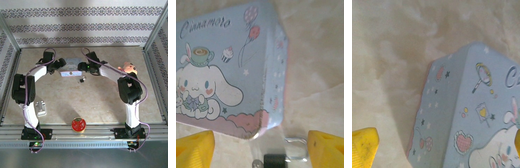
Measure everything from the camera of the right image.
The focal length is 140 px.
(1) If the end effector should aim straight at the tin @ [486, 105], what in-plane move is needed? Answer in centimeters. Roughly is fine.
Solution: Right by 3 cm, up by 1 cm
(2) Along the viewing direction, how far away is the tin @ [486, 105]? Answer in centimeters. Roughly is fine.
Solution: 11 cm
